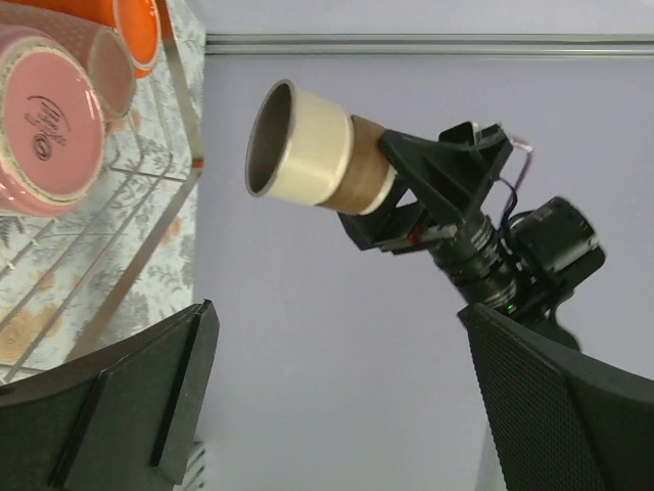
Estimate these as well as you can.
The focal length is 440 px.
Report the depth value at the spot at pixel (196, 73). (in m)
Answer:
It's about 0.742 m away.
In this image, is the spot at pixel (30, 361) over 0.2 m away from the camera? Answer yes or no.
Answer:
Yes
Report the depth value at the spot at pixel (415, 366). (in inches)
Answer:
It's roughly 30.8 in from the lens.
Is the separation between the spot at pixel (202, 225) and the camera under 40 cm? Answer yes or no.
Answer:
No
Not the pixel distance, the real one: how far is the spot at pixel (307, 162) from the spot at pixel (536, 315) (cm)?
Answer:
I'd say 24.1 cm.
